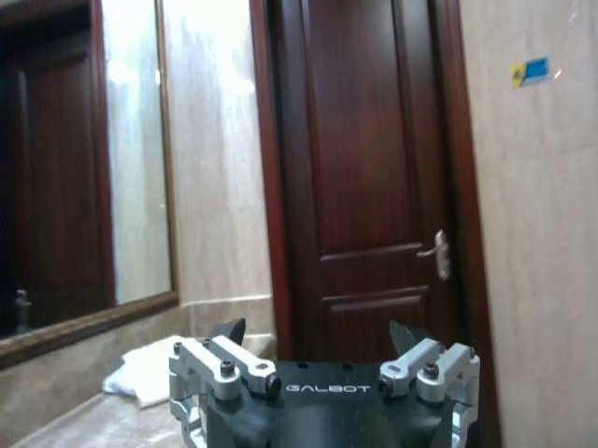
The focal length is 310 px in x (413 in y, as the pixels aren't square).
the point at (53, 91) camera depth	1.6 metres
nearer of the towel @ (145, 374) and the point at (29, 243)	The towel @ (145, 374)
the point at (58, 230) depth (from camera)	1.6 metres
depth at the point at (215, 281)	1.3 metres
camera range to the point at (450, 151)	1.2 metres
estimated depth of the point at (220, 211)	1.3 metres
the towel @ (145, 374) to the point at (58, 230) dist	1.1 metres
